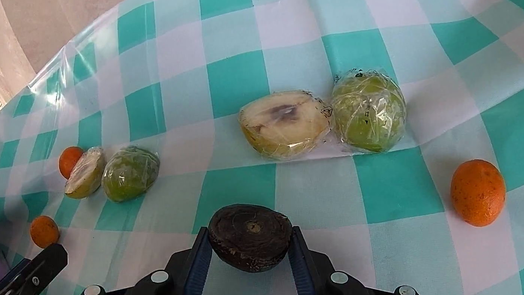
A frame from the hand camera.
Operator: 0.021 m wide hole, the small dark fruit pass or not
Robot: No.
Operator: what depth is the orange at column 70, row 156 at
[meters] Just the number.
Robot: 0.226
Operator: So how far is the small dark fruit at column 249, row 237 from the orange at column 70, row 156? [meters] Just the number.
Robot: 0.262
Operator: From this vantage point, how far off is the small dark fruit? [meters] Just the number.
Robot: 0.105
